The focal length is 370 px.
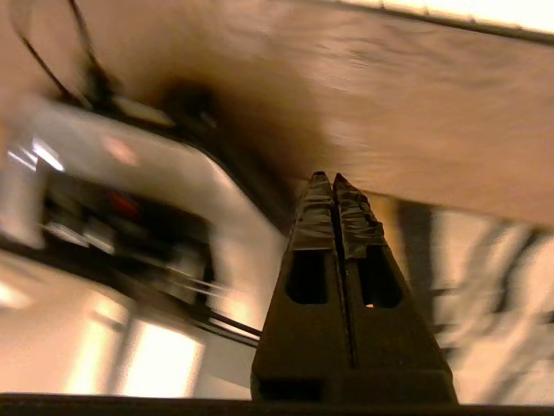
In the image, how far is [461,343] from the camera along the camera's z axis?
2.647 ft

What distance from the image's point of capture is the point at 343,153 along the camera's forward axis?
0.669 metres

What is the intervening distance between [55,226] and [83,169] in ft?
0.385

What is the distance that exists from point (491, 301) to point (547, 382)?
26.7 centimetres

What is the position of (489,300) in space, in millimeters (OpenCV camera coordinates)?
(433, 189, 736)

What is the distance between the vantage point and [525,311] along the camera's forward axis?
727 millimetres

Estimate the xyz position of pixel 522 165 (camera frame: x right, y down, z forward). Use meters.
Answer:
(0.405, -0.070, 0.593)

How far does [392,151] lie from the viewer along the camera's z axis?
64.3 cm

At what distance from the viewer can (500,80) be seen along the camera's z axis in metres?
0.539

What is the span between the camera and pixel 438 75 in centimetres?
55.9

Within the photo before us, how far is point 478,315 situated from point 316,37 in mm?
636

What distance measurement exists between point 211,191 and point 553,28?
20.14 inches

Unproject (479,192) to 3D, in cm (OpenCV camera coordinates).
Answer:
(35.6, -2.7, 63.9)

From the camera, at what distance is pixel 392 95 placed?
594 millimetres

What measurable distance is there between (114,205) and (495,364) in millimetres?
851

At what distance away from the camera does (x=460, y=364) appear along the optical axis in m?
0.841

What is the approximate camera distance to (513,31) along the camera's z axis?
50.3 centimetres

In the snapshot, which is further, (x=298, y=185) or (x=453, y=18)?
(x=298, y=185)

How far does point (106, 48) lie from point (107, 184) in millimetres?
292
